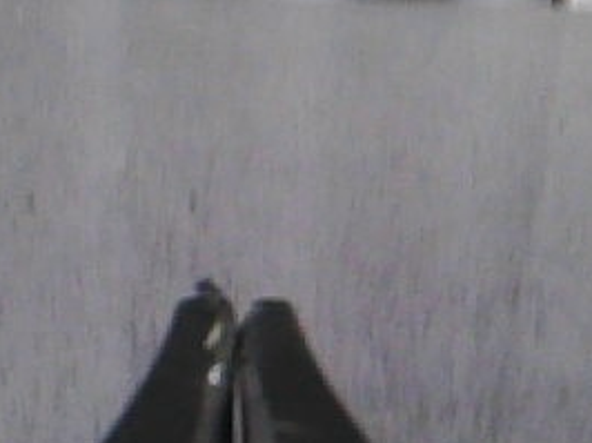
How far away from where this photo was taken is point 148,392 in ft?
0.31

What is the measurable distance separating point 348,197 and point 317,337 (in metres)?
0.10

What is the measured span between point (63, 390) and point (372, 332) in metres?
0.09

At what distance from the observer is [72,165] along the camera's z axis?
1.390 ft

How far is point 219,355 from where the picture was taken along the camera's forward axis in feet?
0.33

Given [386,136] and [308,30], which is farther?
[308,30]

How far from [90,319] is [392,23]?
1.103 ft

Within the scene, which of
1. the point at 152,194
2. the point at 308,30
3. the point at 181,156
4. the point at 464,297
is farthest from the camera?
the point at 308,30

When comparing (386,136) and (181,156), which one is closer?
(181,156)

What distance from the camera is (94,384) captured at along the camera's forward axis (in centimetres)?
30.2

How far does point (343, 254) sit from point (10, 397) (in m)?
0.13

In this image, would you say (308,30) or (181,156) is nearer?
(181,156)

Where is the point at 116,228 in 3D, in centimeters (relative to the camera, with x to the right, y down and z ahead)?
(-6.3, 0.2, 38.2)

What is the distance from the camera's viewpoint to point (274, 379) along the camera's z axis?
96mm

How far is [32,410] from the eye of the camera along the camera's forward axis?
29.1 centimetres

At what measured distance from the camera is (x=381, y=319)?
340 mm

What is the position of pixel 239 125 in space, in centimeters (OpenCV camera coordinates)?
(-2.4, -4.1, 46.9)

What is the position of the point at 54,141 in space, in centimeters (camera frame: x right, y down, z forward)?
(-10.0, -3.3, 44.4)

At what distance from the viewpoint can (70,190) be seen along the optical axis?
406 millimetres

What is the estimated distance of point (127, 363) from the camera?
0.31 m

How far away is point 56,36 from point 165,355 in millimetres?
490

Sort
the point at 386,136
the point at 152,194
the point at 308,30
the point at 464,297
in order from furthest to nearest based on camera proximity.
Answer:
the point at 308,30, the point at 386,136, the point at 152,194, the point at 464,297

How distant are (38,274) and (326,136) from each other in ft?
0.52
